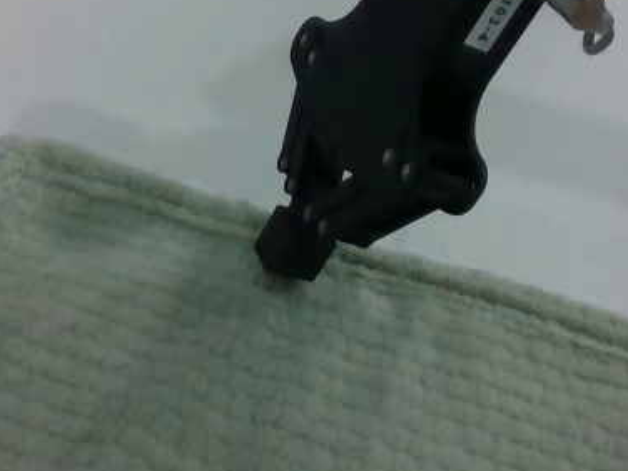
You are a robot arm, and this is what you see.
point column 99, row 25 camera depth ... 460 mm
point column 396, row 22 range from camera ... 271 mm
point column 550, row 400 distance to camera ... 314 mm
depth of point column 129, row 144 ... 390 mm
distance camera to point column 326, row 7 ... 502 mm
measured depth of point column 351, row 384 ... 305 mm
camera range to point column 411, row 253 ... 353 mm
range point column 129, row 144 to point column 351, row 384 ... 143 mm
